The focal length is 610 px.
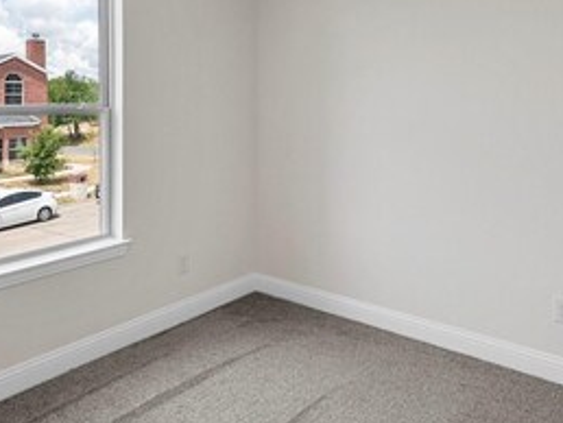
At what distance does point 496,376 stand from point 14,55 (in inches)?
119

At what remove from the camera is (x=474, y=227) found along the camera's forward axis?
353cm

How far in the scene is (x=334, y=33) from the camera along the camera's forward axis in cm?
389

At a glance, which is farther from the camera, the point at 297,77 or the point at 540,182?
the point at 297,77

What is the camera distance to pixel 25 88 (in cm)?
318

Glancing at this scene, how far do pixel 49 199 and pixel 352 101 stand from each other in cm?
191

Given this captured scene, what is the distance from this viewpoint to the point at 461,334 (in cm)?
368

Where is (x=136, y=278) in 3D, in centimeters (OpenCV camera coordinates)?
(-87, 37, 382)

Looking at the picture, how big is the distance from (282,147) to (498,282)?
1.69m

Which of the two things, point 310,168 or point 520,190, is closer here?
point 520,190

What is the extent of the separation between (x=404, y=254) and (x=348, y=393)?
978mm

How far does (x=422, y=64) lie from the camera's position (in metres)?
3.53

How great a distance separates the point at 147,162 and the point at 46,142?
2.08ft

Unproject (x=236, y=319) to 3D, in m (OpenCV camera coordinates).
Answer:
(-0.29, 0.66, 4.17)

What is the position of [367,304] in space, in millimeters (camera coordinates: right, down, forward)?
(552, 554, 4087)

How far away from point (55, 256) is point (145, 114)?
3.14 feet

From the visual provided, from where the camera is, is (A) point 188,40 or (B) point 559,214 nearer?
(B) point 559,214

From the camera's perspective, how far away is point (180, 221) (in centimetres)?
404

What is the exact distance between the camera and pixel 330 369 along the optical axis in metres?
3.49

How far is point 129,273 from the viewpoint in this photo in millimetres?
3777

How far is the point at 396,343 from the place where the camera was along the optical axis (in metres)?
3.82
